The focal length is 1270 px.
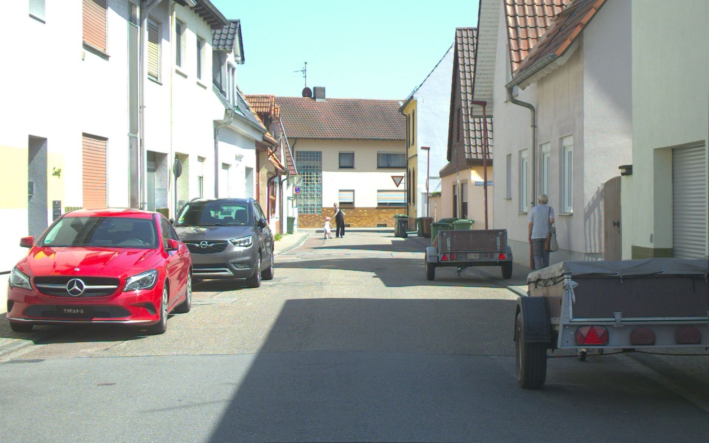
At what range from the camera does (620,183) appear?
2169cm

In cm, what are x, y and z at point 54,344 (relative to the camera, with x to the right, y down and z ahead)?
(-330, 140, 1400)

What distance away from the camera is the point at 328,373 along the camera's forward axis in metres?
10.9

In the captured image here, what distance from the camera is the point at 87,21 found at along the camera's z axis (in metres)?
21.2

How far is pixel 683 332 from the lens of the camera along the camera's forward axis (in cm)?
897

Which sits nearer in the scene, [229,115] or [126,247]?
[126,247]

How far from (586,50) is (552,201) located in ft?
9.42

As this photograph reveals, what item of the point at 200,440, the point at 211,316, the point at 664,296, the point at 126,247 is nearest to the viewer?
the point at 200,440

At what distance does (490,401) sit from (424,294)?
427 inches

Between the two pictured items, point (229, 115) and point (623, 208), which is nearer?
point (623, 208)

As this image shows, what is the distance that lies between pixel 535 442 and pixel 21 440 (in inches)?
132

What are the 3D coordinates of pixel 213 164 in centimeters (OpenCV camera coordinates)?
(-380, -145, 3481)

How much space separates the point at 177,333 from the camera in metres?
14.8

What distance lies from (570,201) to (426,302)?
6.90m

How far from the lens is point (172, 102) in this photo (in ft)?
93.8

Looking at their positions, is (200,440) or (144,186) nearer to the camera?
(200,440)

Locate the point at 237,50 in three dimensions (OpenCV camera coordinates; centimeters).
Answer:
(-337, -484, 3712)

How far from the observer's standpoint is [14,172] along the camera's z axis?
55.7ft

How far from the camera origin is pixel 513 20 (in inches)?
1318

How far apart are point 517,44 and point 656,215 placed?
15.2 m

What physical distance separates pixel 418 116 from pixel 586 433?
71.7 metres

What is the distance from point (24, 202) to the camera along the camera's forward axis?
57.1ft

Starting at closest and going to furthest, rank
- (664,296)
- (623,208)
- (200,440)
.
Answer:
1. (200,440)
2. (664,296)
3. (623,208)
